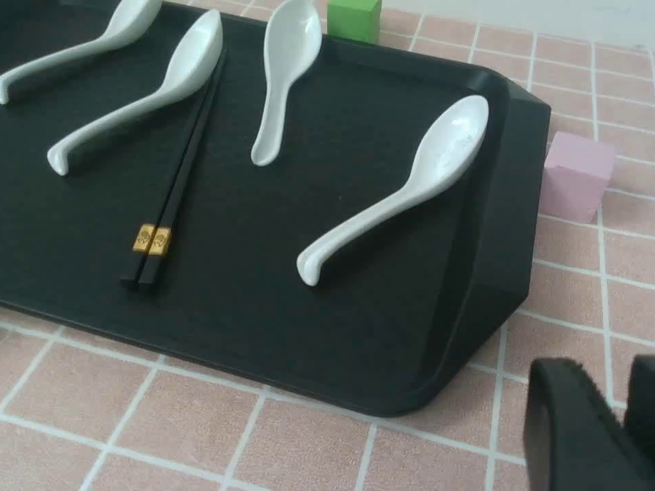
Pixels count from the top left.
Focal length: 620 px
1. I need the actual distance from pixel (399,201) to pixel (212,176), not the on-screen one. Reply in plain English.
About 11.4 cm apart.
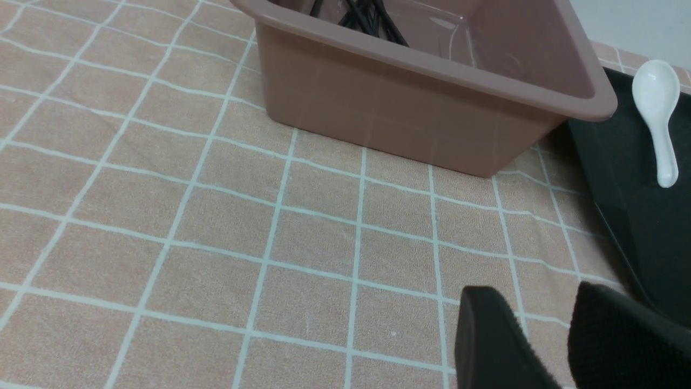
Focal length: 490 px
2. I need the actual distance from pixel (655,286) to the box located at (405,118), not the on-screen one. Reply in plain English.
About 19.3 cm apart.
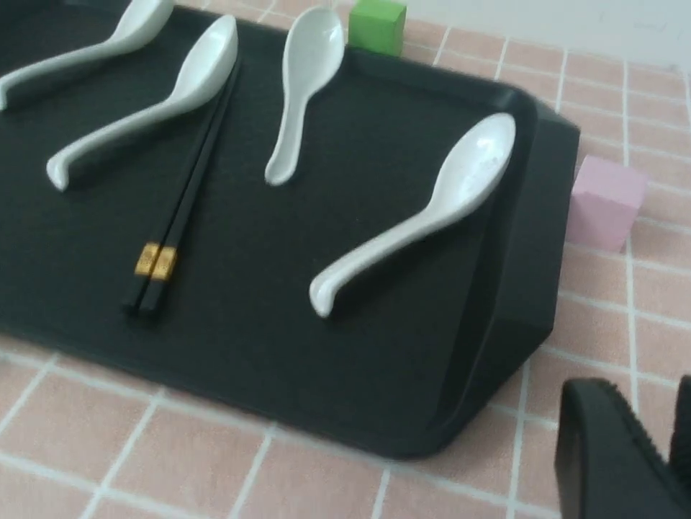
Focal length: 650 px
3. I need the actual distance from pixel (661,173) to pixel (425,384), not the on-screen one. Reply in plain English.
About 23.7 cm apart.
